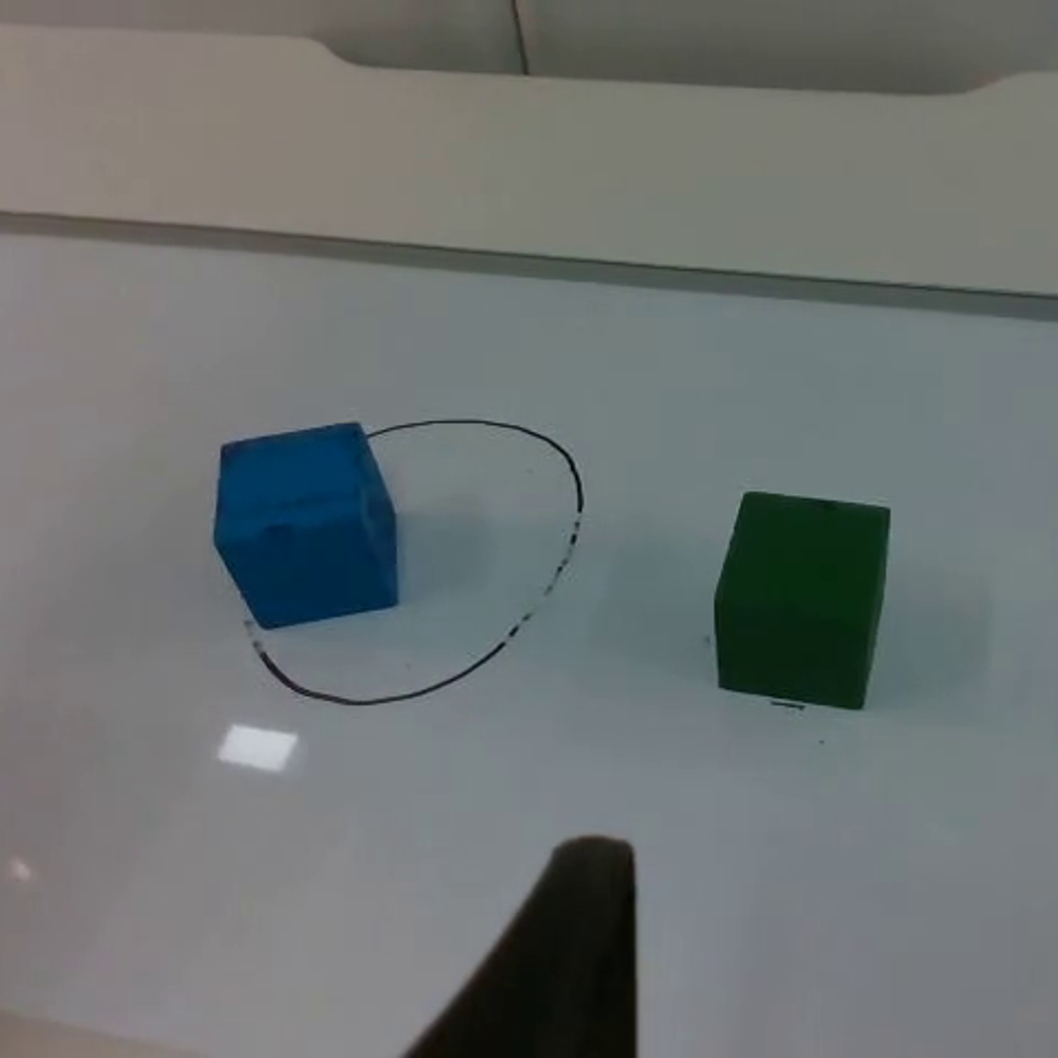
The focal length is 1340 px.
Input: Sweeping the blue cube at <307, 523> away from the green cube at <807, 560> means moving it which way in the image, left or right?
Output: Left.
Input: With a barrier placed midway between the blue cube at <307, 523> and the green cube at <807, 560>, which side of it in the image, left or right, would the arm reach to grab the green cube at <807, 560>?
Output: Right.
